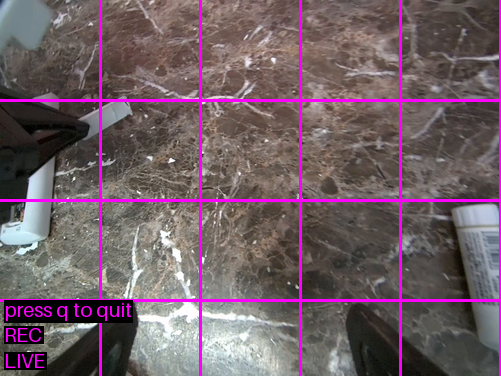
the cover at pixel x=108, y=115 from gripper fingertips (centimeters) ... 24.9
